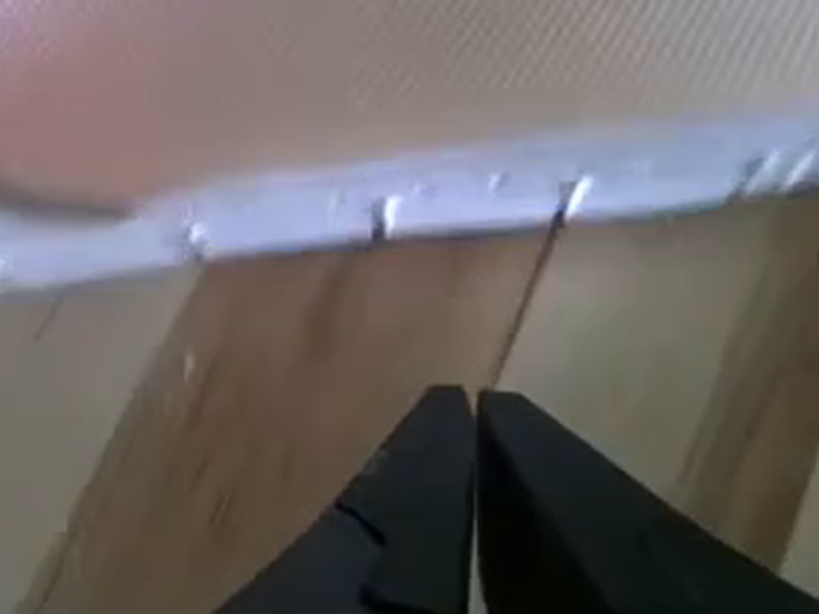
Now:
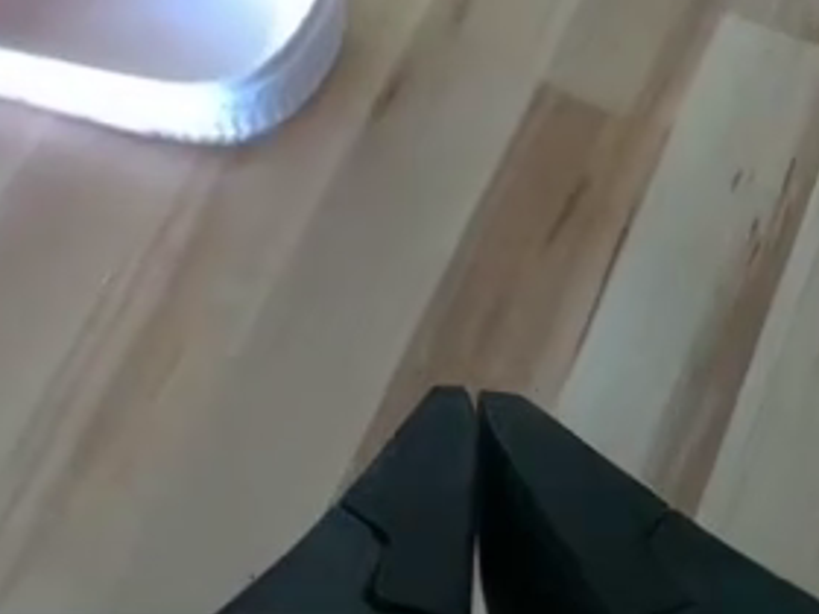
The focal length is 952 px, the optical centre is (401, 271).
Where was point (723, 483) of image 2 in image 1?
out of view
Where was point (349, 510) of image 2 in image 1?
on the gripper
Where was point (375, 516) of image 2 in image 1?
on the gripper
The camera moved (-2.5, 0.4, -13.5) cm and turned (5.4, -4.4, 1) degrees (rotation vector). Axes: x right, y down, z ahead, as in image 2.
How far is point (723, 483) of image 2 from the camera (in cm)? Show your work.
In image 1: out of view, so can't triangulate
Depth ~ 24.8 cm
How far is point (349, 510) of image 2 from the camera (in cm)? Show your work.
In image 1: it moves with the camera, so can't triangulate
Depth ~ 7.2 cm
